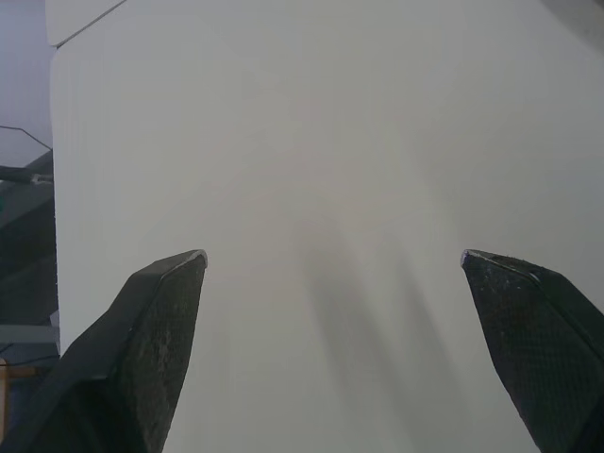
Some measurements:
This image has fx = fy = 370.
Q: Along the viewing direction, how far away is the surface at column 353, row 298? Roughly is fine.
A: The camera is separated from the surface at column 353, row 298 by 16 cm.
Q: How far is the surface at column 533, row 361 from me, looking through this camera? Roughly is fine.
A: Looking through the camera, the surface at column 533, row 361 is about 7 cm away.
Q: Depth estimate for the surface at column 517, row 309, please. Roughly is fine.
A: Relative to the camera, the surface at column 517, row 309 sits at a depth of 8 cm.
